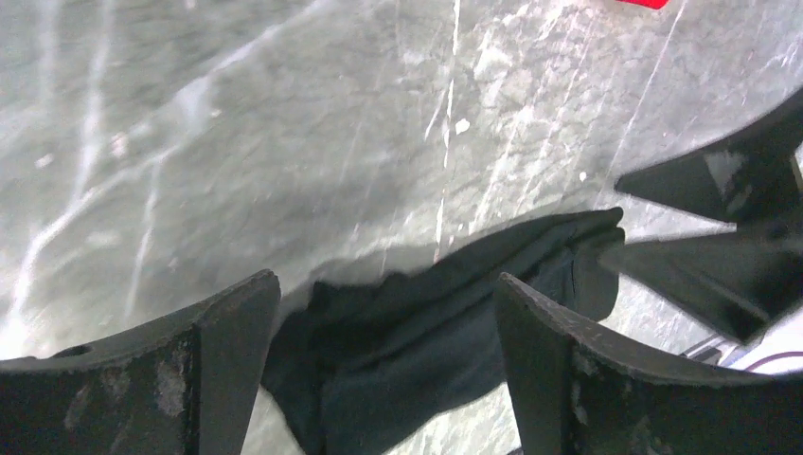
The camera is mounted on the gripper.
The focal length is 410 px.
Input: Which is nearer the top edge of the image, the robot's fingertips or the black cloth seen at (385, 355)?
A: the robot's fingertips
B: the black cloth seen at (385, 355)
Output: A
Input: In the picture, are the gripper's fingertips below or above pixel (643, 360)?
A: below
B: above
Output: B
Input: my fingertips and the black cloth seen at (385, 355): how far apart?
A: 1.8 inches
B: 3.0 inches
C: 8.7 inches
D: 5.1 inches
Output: B
